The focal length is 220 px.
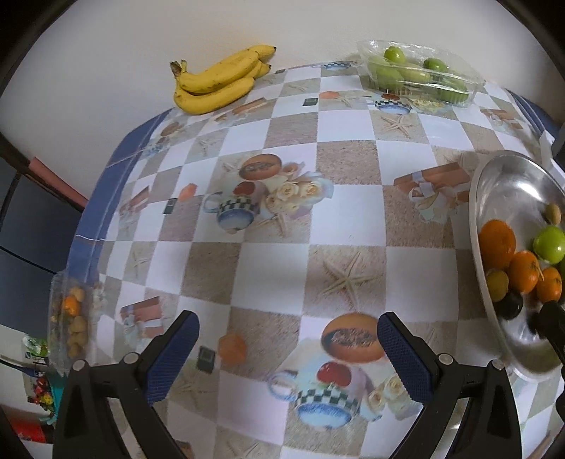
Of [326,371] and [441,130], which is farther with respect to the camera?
[441,130]

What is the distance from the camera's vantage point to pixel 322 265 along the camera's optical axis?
18.0cm

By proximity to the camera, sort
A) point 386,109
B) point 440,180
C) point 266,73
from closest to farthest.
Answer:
point 440,180
point 386,109
point 266,73

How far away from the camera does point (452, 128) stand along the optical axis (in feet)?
0.604

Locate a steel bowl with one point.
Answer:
[508, 187]

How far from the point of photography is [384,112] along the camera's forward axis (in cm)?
21.7

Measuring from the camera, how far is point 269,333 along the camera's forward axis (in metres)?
0.172

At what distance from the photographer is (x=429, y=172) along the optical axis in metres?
0.177

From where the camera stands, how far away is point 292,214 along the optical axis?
8.07 inches

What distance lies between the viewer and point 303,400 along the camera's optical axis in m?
0.142

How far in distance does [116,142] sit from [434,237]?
91.9 centimetres

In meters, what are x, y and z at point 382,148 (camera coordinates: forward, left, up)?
(0.201, -0.105, 0.109)

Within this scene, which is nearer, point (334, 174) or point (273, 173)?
point (334, 174)

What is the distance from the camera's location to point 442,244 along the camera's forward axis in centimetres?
15.3

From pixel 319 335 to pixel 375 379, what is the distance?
0.193 ft

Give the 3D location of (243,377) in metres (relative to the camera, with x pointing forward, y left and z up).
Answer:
(0.162, 0.037, -0.112)

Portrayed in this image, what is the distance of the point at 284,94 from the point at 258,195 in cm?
20.5

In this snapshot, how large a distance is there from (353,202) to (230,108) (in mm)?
292
